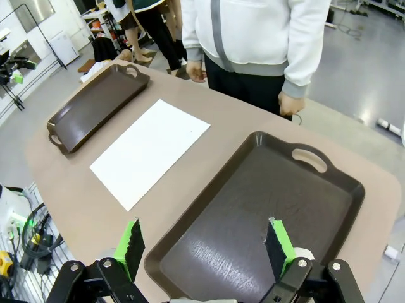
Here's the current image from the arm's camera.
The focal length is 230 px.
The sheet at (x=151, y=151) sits 58.2 centimetres from the camera.
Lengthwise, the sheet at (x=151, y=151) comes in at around 29.5 centimetres.
